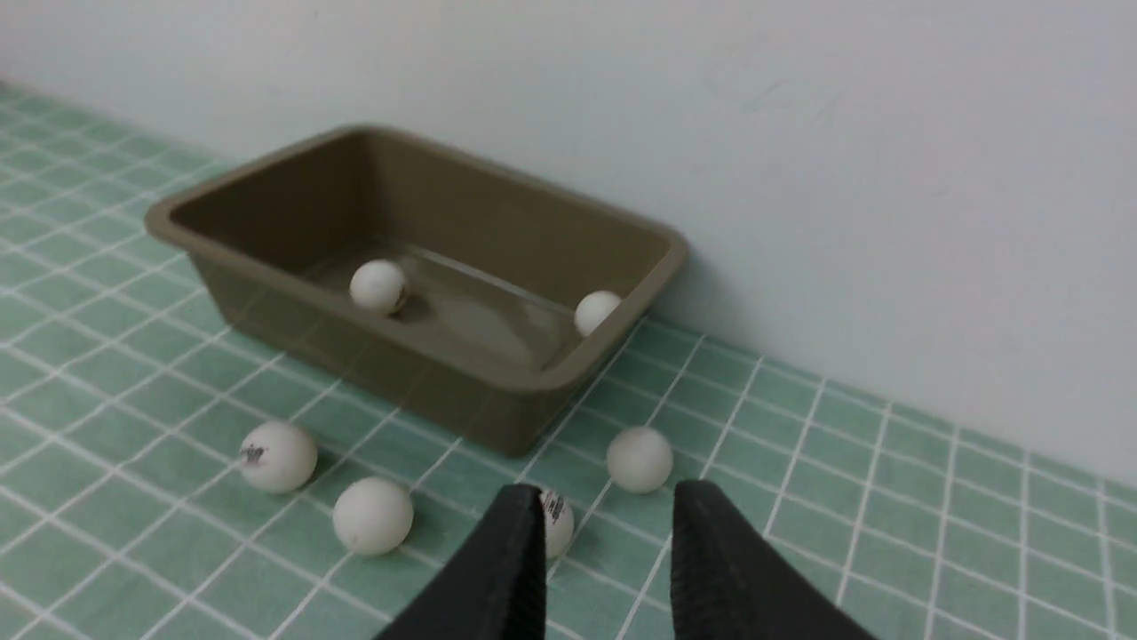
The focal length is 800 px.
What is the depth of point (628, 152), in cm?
59.0
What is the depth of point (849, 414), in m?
0.579
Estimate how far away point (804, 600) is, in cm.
8.4
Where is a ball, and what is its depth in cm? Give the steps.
Pixel: (559, 523)
Opposite edges: (555, 491), (562, 553)
Size in pixels = √((562 - 555)² + (553 - 491)²) = 62 px
Physical size ≈ 3.3 cm
Distance from the camera = focal length × physical size / size in pixels = 800 × 3.3 / 62 = 42.6 cm
